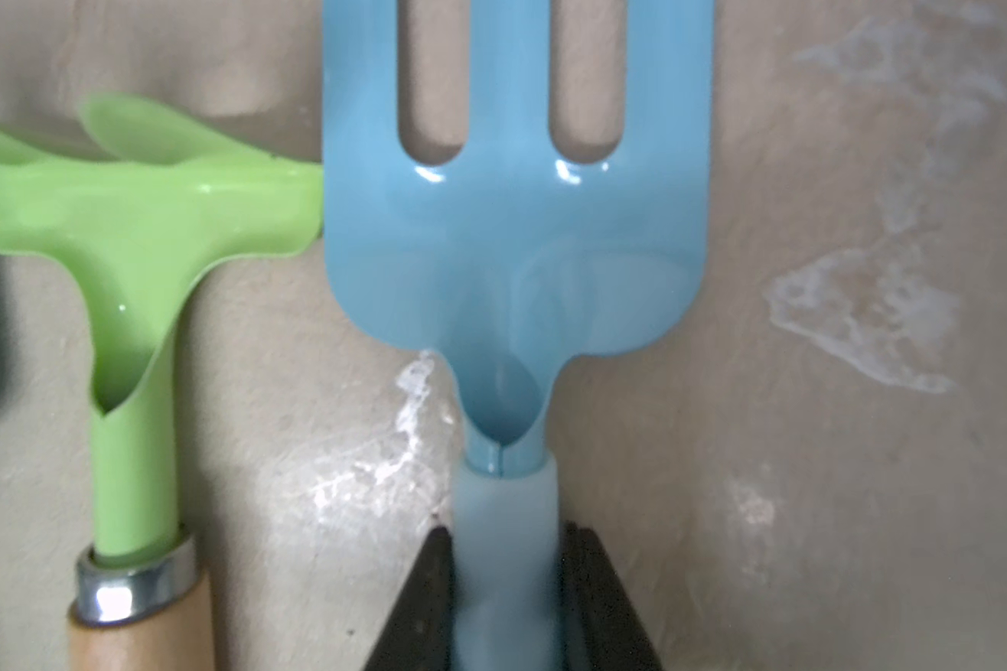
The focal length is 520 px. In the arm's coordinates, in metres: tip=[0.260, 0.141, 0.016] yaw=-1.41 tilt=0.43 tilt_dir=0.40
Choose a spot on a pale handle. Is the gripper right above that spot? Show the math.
Pale handle: at (503, 624)
Spot straight below the gripper: (514, 572)
Gap right in the picture ~ 0.000 m
Gap up in the picture ~ 0.001 m
Picture right, in the arm's axes = (cos(yaw), sin(yaw)) = (cos(-1.41), sin(-1.41)) = (0.160, -0.987)
Picture up, in the arm's axes = (-sin(yaw), cos(yaw)) = (0.987, 0.160)
Move = gap right * picture right + gap up * picture up = 0.000 * (0.160, -0.987) + 0.001 * (0.987, 0.160) = (0.001, 0.000) m
Target = tip + move = (0.260, 0.141) + (0.001, 0.000) = (0.261, 0.141) m
Length of the move = sqrt(0.001**2 + 0.000**2) = 0.001 m
Lined up (within 0.02 m)? 0.001 < 0.02, so yes
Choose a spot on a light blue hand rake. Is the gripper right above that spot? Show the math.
Light blue hand rake: at (516, 236)
Spot straight below the gripper: (514, 572)
Gap right in the picture ~ 0.000 m
Gap up in the picture ~ 0.058 m
Picture right, in the arm's axes = (cos(yaw), sin(yaw)) = (cos(-1.41), sin(-1.41)) = (0.160, -0.987)
Picture up, in the arm's axes = (-sin(yaw), cos(yaw)) = (0.987, 0.160)
Move = gap right * picture right + gap up * picture up = 0.000 * (0.160, -0.987) + 0.058 * (0.987, 0.160) = (0.057, 0.009) m
Target = tip + move = (0.260, 0.141) + (0.057, 0.009) = (0.317, 0.150) m
Length of the move = sqrt(0.057**2 + 0.009**2) = 0.058 m
Lined up (within 0.02 m)? 0.058 >= 0.02, so no
